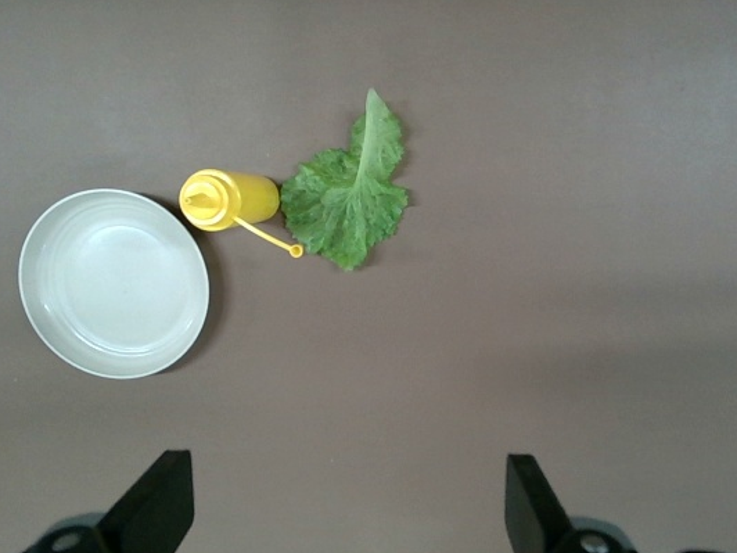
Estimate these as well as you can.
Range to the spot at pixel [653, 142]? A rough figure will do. Roughly 519 millimeters.
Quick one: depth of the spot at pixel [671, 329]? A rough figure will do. I'd say 549 millimeters.
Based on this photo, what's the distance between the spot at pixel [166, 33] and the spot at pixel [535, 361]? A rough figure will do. It's about 504 millimeters.
